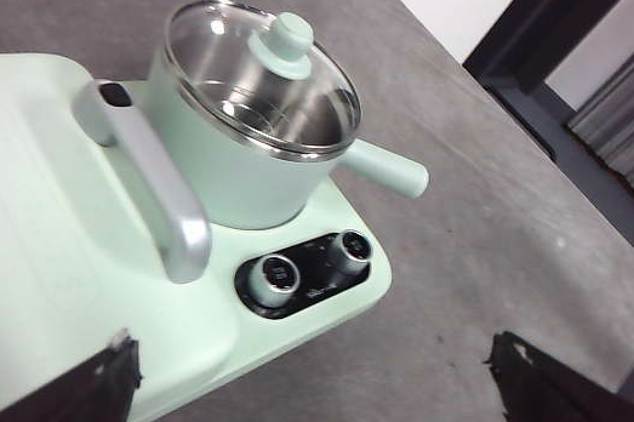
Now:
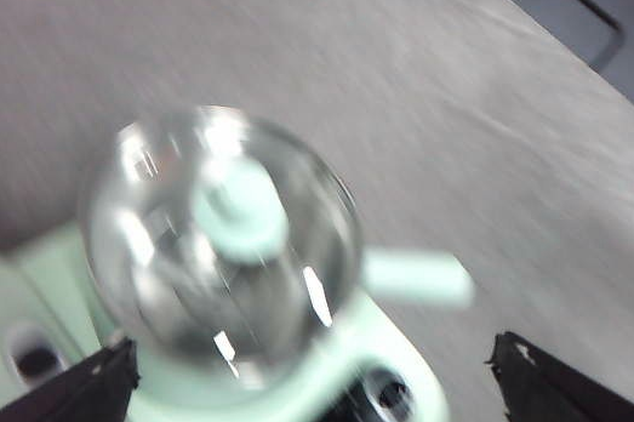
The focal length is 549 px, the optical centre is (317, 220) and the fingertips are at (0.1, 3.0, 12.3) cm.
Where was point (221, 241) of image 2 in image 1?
[264, 61]
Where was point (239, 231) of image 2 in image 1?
[279, 57]
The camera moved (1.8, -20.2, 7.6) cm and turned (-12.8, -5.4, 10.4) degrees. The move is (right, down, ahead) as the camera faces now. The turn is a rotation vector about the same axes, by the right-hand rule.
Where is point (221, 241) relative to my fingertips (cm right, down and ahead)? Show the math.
In image 1: (264, 61)
Lens distortion: small
Without the rotation = (264, 61) rotated by (12.8, 5.4, -10.4) degrees = (271, -72)
Parallax in y = -72 - 241 = -313 px
Pixels from centre = -72 - 220 = -292 px
Depth = (focal length * move down - pixels from centre * move ahead) / parallax = (549 * (-20.2) - (-292) * 7.6) / (-313) = (-11089.8 - (-2219.2)) / (-313) = -8870.6 / (-313) = 28.3 cm
Right of the camera = (x - centre x) * depth / focal length = (221 - 317) * 28.3 / 549 = -4.9 cm
Down from the camera = (y - centre y) * depth / focal length = (241 - 220) * 28.3 / 549 = 1.1 cm
Offset = (right, down, depth) - fingertips = (-4.9, 1.1, 28.3) - (0.1, 3.0, 12.3) = (-5.0, -1.9, 16.0) cm
Between the fingers? no
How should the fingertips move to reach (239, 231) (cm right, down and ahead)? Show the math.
In image 1: (279, 57)
Lens distortion: small
Without the rotation = (279, 57) rotated by (12.8, 5.4, -10.4) degrees = (286, -81)
Parallax in y = -81 - 231 = -312 px
Pixels from centre = -81 - 220 = -301 px
Depth = (focal length * move down - pixels from centre * move ahead) / parallax = (549 * (-20.2) - (-301) * 7.6) / (-312) = (-11089.8 - (-2287.6)) / (-312) = -8802.2 / (-312) = 28.2 cm
Right of the camera = (x - centre x) * depth / focal length = (239 - 317) * 28.2 / 549 = -4.0 cm
Down from the camera = (y - centre y) * depth / focal length = (231 - 220) * 28.2 / 549 = 0.6 cm
Offset = (right, down, depth) - fingertips = (-4.0, 0.6, 28.2) - (0.1, 3.0, 12.3) = (-4.1, -2.4, 15.9) cm
Between the fingers? no
